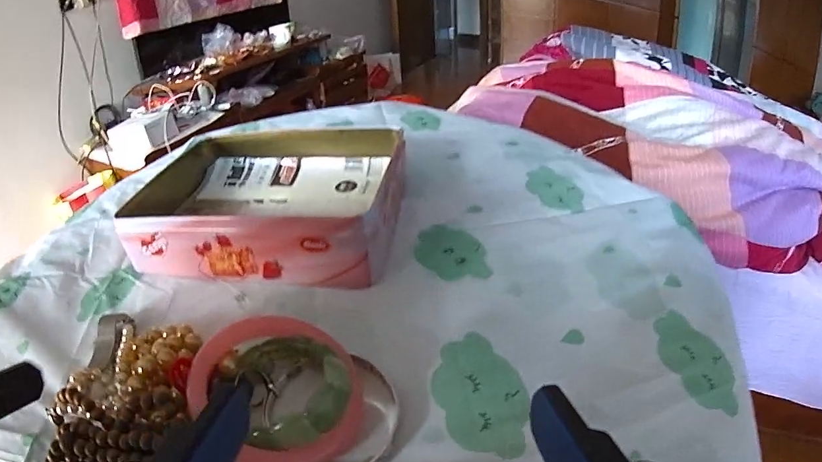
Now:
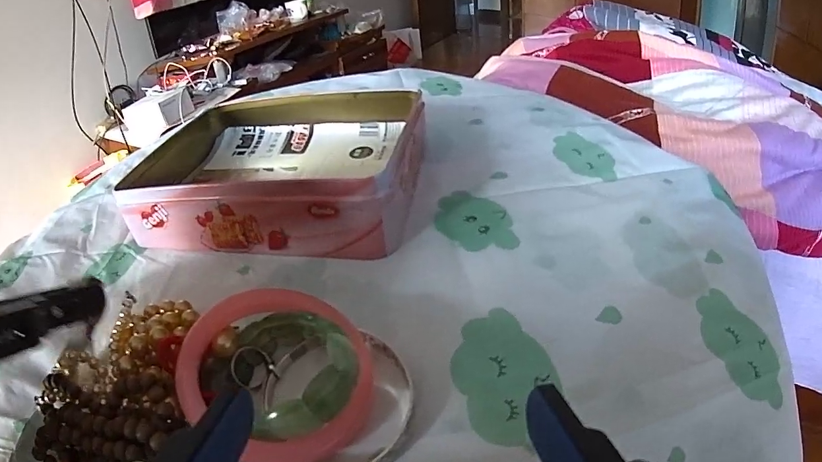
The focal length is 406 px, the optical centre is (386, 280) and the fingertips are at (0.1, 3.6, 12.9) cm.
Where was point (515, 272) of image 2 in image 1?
[488, 300]
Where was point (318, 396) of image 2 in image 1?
[317, 411]
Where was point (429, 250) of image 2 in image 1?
[410, 280]
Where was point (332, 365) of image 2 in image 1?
[329, 383]
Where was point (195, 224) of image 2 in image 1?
[193, 253]
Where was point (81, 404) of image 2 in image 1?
[93, 419]
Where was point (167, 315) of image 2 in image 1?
[170, 339]
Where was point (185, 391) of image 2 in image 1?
[195, 407]
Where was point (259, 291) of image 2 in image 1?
[258, 317]
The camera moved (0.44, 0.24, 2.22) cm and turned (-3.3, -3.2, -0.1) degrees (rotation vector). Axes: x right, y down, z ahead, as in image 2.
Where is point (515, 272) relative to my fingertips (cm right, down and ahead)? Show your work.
In image 1: (488, 300)
Lens distortion: small
Without the rotation = (488, 300) rotated by (3.3, 3.2, 0.1) degrees = (512, 277)
Parallax in y = 277 - 272 = 5 px, too small to triangulate
Depth ~ 19.5 cm
Right of the camera ~ 6.5 cm
Down from the camera ~ -0.4 cm
Offset = (right, down, depth) - fingertips = (6.5, -0.4, 19.5) - (0.1, 3.6, 12.9) = (6.4, -4.0, 6.6) cm
Would the fingertips close on that exact spot? no
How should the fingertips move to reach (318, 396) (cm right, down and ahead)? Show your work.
In image 1: (317, 411)
Lens distortion: small
Without the rotation = (317, 411) rotated by (3.3, 3.2, 0.1) degrees = (341, 385)
Parallax in x = 341 - 318 = 23 px
Pixels from centre = 341 - 386 = -45 px
Depth = (focal length * move right - pixels from centre * move ahead) / parallax = (406 * 0.44 - (-45) * 2.22) / 23 = (178.64 - (-99.9)) / 23 = 278.54 / 23 = 12.1 cm
Right of the camera ~ -2.1 cm
Down from the camera ~ 3.6 cm
Offset = (right, down, depth) - fingertips = (-2.1, 3.6, 12.1) - (0.1, 3.6, 12.9) = (-2.2, 0.0, -0.8) cm
Would the fingertips close on that exact spot? maybe
